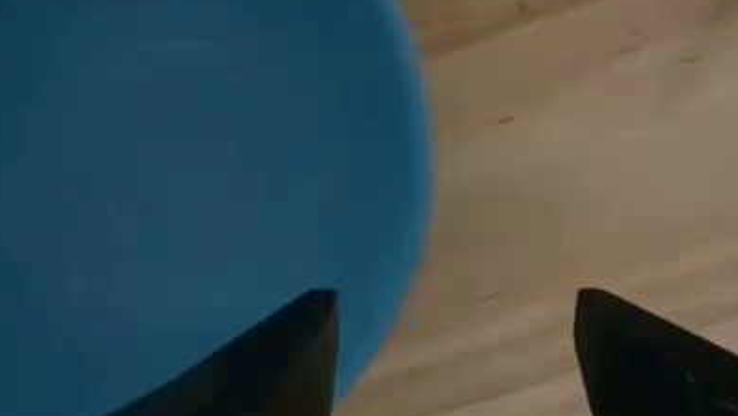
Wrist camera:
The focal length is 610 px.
Input: Estimate the true distance between pixel [499, 100] and pixel [697, 268]. I need it in cm. A rough figure will do. Reply in plain English.
Output: The distance is about 8 cm.
Input: What's the camera's distance to pixel [490, 223] in cm? A rough figure will do. Reply in plain English.
Output: Approximately 19 cm.
Input: What's the camera depth reading for pixel [437, 151] in cm? A rough figure will do. Reply in plain English.
Output: Close to 19 cm.
Input: Range to pixel [697, 268] in cm? A rough figure will do. Reply in plain English.
Output: 19 cm, roughly.
Input: What is the direct line distance between pixel [292, 285] and pixel [437, 151] in cm? A rough figure will do. Reply in plain English.
Output: They're about 6 cm apart.
Input: Let me know the depth of pixel [443, 337]. I need it in cm. A rough figure will do. Reply in plain English.
Output: 19 cm from the camera.
Input: Now find how far pixel [443, 337] is from pixel [490, 223]. I need it in cm. A rough figure will do. Reply in plain English.
Output: Straight line: 4 cm.
